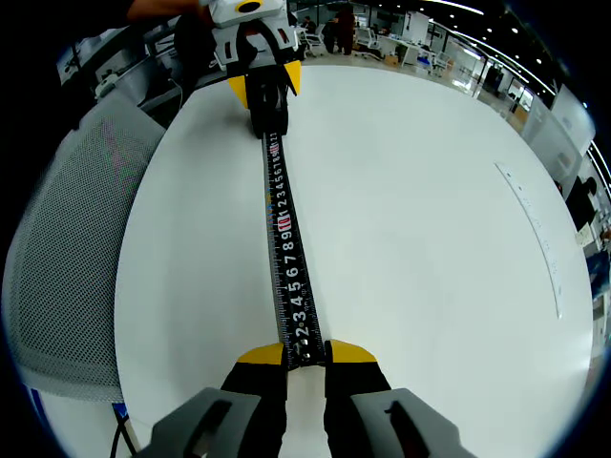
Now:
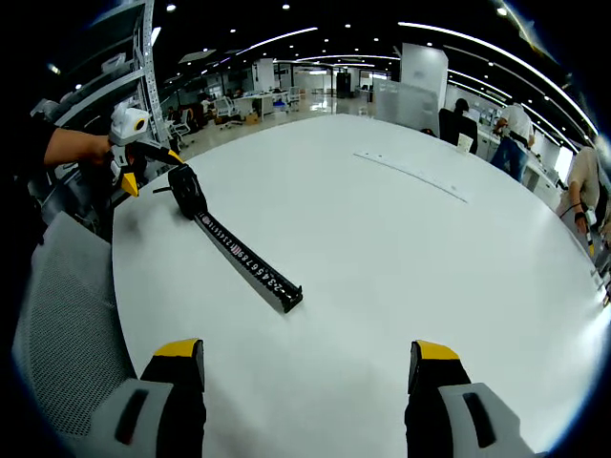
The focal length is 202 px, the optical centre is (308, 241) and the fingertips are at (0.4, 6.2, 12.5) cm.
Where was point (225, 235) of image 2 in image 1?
[281, 174]
